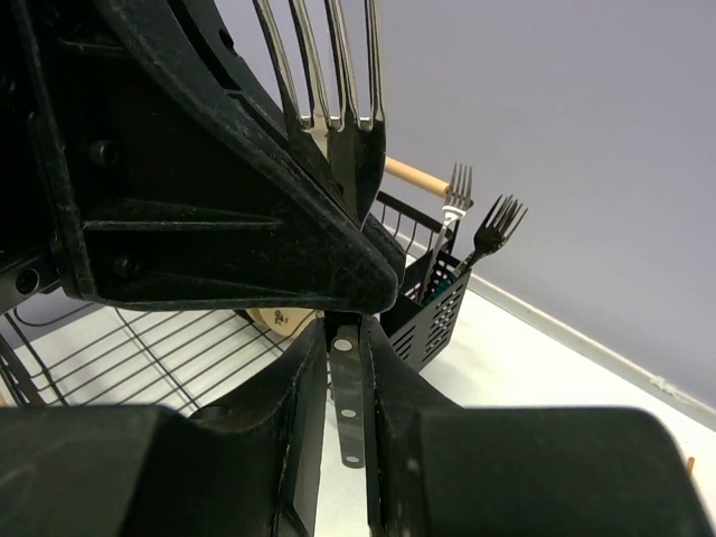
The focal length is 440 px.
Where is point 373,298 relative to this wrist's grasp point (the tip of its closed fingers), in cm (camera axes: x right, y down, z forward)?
(0.9, -1.2, -2.7)

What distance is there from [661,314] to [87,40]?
1.998 ft

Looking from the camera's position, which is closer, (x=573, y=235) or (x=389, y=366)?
(x=389, y=366)

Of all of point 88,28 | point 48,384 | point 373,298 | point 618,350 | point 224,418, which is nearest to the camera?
point 224,418

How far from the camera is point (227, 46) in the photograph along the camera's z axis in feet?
0.390

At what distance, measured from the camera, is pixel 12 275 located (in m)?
0.101

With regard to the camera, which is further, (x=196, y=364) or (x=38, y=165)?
(x=196, y=364)

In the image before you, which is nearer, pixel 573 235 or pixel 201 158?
pixel 201 158

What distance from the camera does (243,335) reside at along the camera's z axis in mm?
576

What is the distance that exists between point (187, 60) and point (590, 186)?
0.525 meters

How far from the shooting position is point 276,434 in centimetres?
6.2

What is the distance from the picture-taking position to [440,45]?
57.6 centimetres

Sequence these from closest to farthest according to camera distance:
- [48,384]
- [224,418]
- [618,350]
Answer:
[224,418], [48,384], [618,350]

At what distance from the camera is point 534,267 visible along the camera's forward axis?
0.626 m

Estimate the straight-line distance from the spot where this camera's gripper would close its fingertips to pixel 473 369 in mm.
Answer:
440

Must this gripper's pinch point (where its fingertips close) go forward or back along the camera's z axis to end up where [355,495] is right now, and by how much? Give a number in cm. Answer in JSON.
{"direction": "forward", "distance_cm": 27.8}

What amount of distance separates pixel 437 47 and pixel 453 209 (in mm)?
265

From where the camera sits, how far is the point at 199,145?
0.104m

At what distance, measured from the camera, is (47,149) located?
98 millimetres

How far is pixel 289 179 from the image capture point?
0.107 m

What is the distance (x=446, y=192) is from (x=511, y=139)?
0.164 m

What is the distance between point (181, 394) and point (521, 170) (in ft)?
1.647

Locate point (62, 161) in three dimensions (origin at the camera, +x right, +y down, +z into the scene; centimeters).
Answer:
(-6.7, -2.5, 9.9)

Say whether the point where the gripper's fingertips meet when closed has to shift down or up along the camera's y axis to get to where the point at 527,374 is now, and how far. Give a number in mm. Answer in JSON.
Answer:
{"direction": "down", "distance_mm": 108}

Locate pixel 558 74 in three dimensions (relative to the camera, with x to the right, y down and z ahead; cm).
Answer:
(22.1, -21.9, 48.7)

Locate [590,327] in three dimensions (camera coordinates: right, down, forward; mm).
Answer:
(315, 76, 602)

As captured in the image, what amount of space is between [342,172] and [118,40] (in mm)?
58
